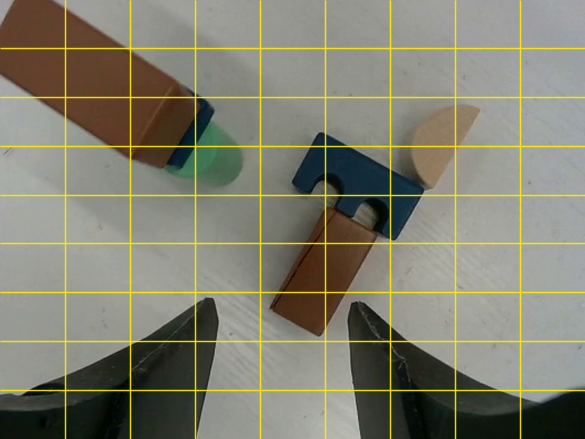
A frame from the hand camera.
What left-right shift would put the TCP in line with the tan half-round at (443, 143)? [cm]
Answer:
Right 7 cm
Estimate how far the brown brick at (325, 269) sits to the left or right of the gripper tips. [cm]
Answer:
Right 2 cm
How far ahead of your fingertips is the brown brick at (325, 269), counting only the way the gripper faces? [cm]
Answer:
5 cm
